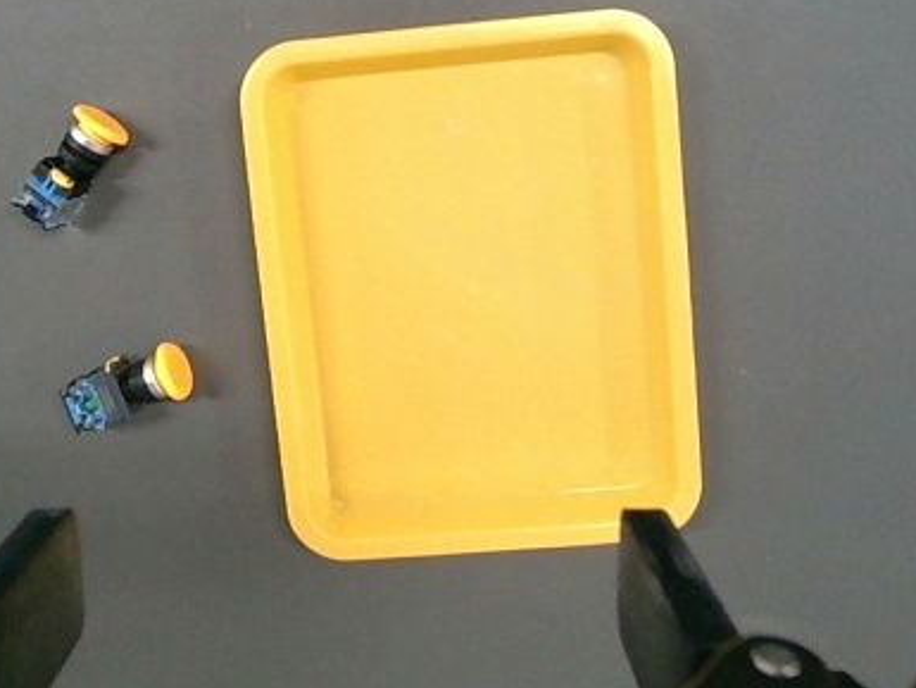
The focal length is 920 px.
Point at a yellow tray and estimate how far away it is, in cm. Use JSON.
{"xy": [467, 184], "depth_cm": 59.3}
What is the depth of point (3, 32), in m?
0.606
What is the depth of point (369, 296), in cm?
60.5
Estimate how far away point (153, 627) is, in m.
0.645
